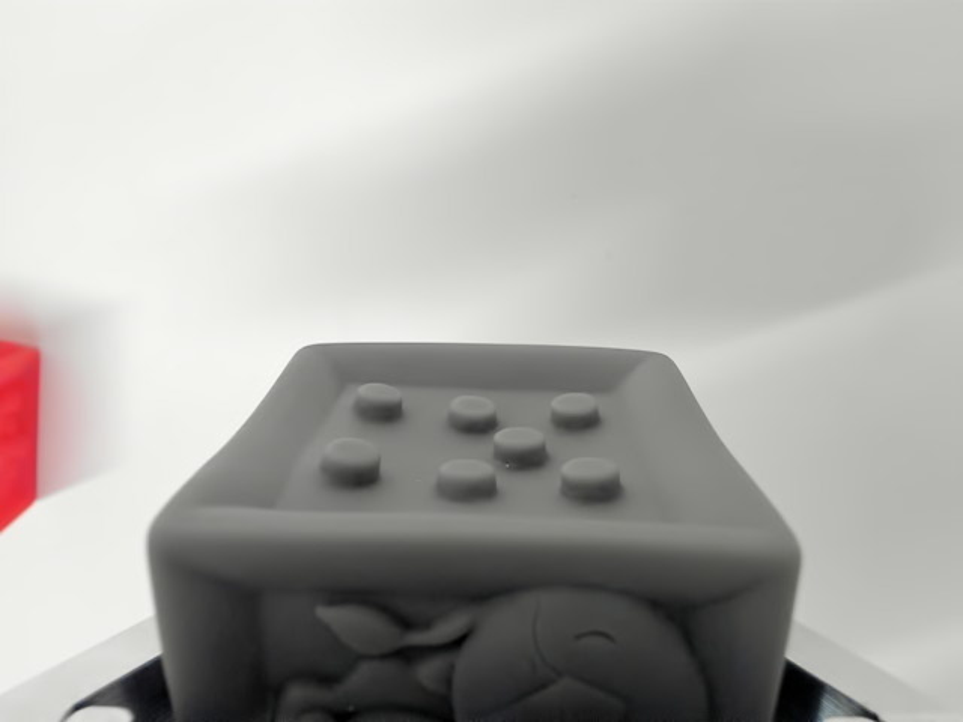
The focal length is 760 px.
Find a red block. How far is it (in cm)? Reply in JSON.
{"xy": [15, 429], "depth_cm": 22.8}
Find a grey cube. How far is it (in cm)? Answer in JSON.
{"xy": [474, 557], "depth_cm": 6.9}
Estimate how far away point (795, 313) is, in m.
0.229
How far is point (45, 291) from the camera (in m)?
0.228
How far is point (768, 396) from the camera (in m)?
0.236
